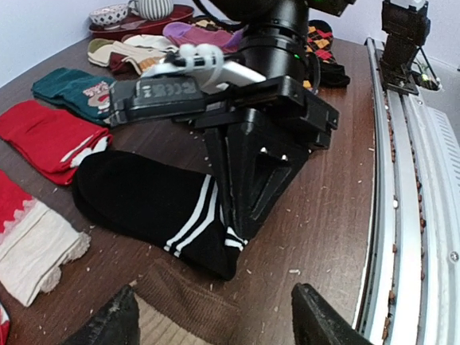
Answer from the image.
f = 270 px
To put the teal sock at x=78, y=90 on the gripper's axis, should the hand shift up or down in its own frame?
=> Up
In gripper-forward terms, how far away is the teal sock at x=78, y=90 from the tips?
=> Around 297 millimeters
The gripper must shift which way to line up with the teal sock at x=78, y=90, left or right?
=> Left
